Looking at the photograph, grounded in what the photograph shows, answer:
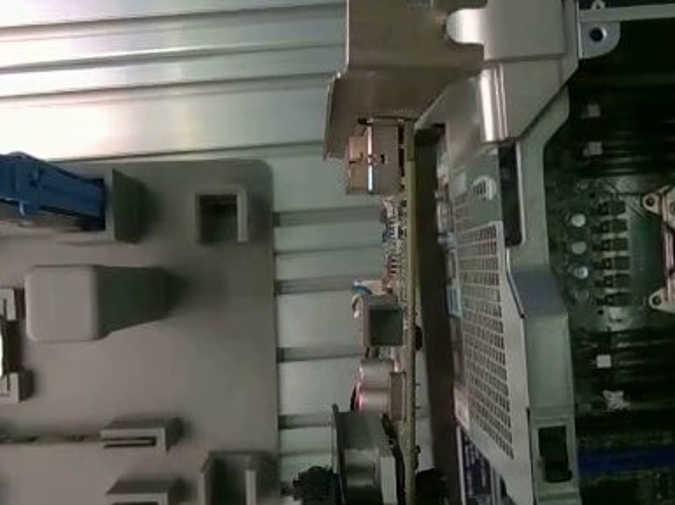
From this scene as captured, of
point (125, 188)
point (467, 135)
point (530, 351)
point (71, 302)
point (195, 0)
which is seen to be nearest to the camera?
point (530, 351)

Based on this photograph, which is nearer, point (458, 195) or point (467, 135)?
point (467, 135)

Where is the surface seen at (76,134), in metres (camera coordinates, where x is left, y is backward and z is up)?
(0.154, -0.411, 0.069)

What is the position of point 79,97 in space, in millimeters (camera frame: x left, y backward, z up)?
(151, -411, 91)

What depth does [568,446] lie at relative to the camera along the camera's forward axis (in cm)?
23.7

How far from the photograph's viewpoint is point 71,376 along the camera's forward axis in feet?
1.306

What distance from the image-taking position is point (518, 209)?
0.255 meters

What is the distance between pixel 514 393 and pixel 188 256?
0.217 m

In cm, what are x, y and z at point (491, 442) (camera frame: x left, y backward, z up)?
(-6.8, -30.1, -8.4)

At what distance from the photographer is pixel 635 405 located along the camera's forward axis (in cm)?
38.4

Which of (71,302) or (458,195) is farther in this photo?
(458,195)

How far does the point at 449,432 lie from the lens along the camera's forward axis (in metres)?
0.388

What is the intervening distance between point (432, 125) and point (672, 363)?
0.193 meters

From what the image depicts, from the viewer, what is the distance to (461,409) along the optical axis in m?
0.370

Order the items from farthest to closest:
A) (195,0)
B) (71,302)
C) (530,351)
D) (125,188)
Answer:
(195,0), (125,188), (71,302), (530,351)

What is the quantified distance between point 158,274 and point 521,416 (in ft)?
0.745

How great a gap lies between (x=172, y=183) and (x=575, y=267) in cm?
23.5

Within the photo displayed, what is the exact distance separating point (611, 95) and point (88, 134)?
0.986 feet

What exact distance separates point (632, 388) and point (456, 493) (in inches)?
4.56

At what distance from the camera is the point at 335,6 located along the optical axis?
41.0 centimetres

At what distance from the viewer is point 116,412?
0.398 meters

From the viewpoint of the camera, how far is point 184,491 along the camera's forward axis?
15.55 inches
